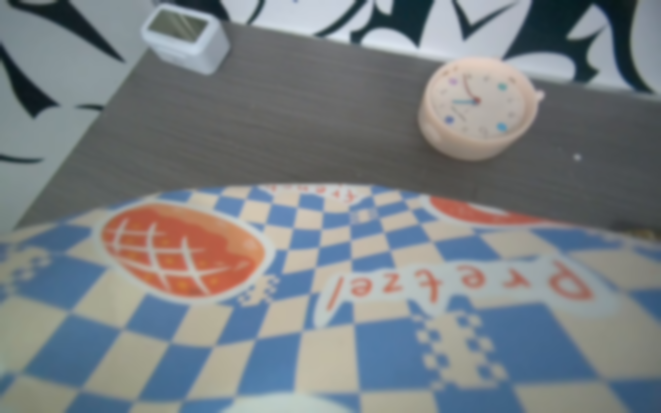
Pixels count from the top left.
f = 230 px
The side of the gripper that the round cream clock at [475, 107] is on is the right.
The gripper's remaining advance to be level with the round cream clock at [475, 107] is 246 millimetres.
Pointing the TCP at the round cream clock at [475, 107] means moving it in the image up.
